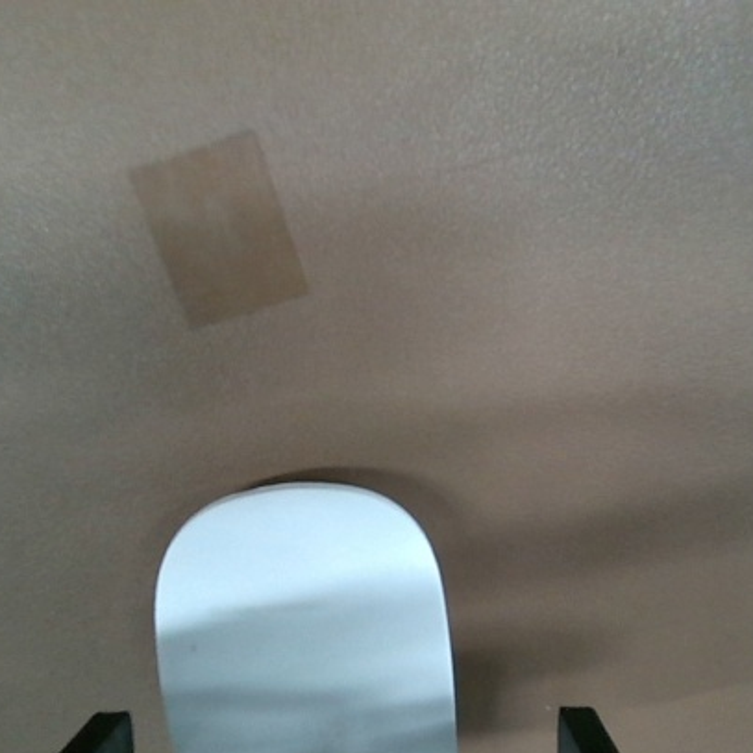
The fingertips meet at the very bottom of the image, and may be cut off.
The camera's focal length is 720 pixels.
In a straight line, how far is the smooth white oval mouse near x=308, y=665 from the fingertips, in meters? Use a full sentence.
The straight-line distance between the gripper tips and the smooth white oval mouse near x=308, y=665 is 0.028 m.
